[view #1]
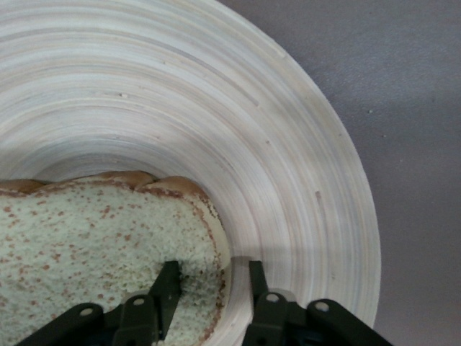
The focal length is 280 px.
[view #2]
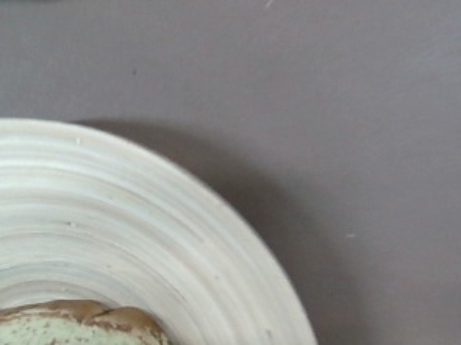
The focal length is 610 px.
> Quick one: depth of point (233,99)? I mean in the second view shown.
about 32.3 centimetres
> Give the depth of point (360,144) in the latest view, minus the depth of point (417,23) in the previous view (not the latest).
15.4 centimetres
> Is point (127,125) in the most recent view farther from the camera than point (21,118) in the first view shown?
yes
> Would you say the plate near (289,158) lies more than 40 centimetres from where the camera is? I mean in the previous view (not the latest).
no
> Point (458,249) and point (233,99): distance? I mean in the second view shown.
about 14.2 centimetres
